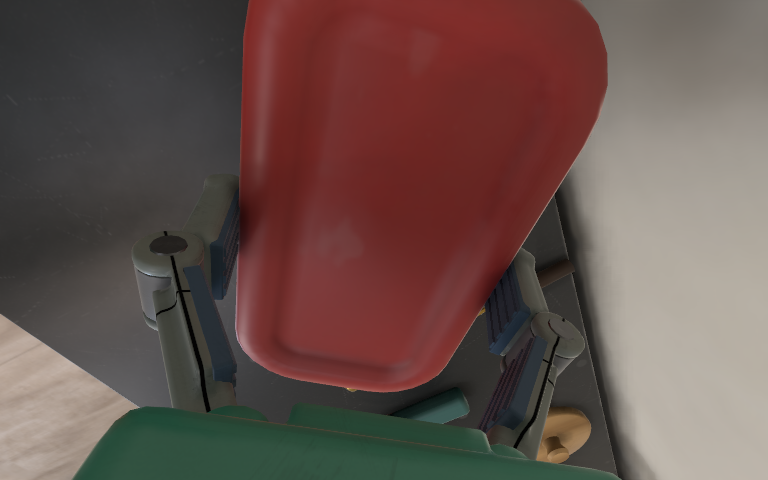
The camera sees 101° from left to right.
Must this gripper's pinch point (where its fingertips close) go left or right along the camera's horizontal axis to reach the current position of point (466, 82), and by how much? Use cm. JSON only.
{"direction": "right", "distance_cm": 2.6}

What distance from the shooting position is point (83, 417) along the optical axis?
1.402m

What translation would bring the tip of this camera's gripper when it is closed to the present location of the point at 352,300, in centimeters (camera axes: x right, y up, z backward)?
(-1.0, -2.4, -0.4)

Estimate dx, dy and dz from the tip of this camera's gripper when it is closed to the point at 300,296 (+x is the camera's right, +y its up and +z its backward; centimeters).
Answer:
(-3.1, -2.2, -0.3)

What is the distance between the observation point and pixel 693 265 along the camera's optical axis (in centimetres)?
16.9

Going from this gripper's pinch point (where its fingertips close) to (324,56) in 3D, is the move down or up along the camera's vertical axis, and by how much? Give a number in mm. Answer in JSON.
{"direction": "up", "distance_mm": 48}

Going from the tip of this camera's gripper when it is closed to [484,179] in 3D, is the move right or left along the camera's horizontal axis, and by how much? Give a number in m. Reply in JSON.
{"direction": "right", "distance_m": 0.035}

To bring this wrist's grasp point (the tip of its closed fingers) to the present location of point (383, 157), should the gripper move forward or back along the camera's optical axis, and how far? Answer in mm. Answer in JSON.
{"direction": "back", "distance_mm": 29}

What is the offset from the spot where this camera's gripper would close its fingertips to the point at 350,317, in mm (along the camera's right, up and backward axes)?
(-11, -33, -10)

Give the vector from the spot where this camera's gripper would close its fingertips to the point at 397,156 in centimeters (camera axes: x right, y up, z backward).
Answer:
(0.7, 2.6, 2.9)

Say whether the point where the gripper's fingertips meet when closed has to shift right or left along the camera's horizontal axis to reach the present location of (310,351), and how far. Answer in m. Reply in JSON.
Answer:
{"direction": "left", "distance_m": 0.031}

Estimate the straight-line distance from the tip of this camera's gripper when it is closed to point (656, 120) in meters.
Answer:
0.145

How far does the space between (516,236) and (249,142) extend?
0.090 meters

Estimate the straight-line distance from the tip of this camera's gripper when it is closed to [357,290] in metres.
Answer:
0.021

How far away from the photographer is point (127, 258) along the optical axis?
23.2 centimetres

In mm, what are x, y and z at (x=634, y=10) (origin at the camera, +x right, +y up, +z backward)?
(106, 97, -135)

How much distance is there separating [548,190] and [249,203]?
0.310ft

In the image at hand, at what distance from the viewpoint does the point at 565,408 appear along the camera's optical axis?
37.5 centimetres

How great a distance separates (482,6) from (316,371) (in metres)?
0.151

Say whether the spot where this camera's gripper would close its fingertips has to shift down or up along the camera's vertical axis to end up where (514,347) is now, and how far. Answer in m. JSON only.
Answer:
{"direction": "down", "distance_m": 0.034}
